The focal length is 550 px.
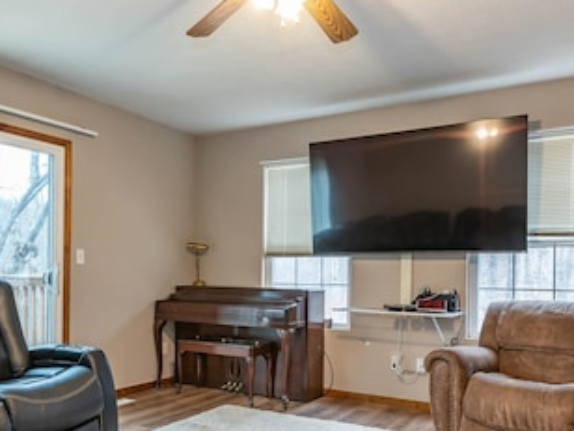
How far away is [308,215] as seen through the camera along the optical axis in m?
5.10

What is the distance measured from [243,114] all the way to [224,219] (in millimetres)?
1091

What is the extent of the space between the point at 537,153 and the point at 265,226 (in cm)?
237

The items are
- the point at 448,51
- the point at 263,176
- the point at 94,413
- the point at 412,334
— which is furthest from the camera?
the point at 263,176

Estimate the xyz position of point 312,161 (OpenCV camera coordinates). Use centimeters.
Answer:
(20, -45, 485)

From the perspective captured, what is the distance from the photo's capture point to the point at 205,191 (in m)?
5.68

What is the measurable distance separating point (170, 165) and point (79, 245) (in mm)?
1409

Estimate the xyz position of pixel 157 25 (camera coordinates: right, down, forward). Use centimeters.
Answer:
(-75, -107, 322)

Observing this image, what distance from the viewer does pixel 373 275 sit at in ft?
15.4

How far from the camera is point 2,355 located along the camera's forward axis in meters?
2.96

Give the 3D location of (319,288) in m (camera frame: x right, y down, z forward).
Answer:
(0.28, 0.68, 5.01)

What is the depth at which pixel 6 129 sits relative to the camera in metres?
3.85

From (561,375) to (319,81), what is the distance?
8.35ft

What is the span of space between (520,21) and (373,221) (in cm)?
181

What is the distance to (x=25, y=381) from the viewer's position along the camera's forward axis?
106 inches

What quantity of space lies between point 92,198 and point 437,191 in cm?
274

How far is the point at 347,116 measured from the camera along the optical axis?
196 inches

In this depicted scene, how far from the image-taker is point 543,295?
4112 mm

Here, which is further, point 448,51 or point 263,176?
point 263,176

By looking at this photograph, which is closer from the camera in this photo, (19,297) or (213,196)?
(19,297)

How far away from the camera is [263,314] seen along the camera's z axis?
4.46 meters

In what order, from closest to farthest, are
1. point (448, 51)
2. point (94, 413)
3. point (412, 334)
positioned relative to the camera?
point (94, 413)
point (448, 51)
point (412, 334)
